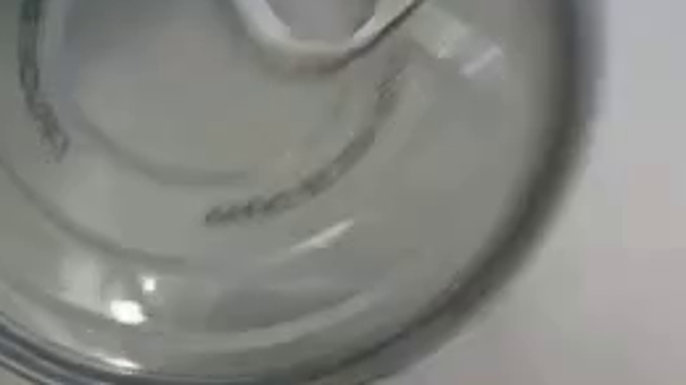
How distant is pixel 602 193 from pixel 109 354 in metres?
0.10

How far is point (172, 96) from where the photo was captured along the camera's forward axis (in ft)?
0.45

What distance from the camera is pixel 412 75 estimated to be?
0.14 meters

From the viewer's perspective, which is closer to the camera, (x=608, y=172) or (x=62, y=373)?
(x=62, y=373)

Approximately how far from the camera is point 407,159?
13.4 centimetres

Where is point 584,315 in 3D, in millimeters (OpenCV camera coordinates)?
(42, 22, 152)

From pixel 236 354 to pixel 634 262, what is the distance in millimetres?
79

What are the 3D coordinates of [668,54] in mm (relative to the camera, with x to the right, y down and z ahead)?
(62, -26, 172)

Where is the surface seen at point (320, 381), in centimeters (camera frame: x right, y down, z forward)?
(-0.3, 2.5, 11.2)

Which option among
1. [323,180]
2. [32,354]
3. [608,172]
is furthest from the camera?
[608,172]

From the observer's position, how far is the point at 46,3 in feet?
0.44

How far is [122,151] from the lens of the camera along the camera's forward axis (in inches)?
5.18

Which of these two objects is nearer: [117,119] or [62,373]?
[62,373]

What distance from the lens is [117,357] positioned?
0.11 m

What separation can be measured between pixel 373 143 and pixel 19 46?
55 millimetres

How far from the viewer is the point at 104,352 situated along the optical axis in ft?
0.36

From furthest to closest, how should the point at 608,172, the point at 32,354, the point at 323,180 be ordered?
the point at 608,172 → the point at 323,180 → the point at 32,354

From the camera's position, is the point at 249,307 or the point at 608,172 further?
the point at 608,172

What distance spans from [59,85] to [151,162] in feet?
0.06

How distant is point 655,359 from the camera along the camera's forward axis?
0.15m

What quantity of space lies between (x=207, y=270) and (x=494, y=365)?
5.6 centimetres

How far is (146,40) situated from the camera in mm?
140
